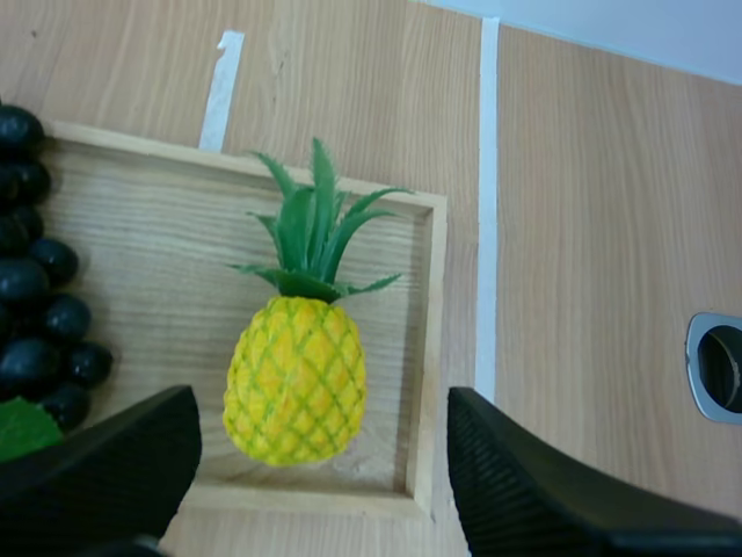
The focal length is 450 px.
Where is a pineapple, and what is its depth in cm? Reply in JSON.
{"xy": [295, 397], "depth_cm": 16.2}
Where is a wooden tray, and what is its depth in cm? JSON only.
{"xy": [151, 211], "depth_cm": 22.4}
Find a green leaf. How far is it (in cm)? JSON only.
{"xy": [29, 429], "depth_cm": 15.8}
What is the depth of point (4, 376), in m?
0.159
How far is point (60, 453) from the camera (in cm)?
7.4
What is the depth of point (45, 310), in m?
0.176
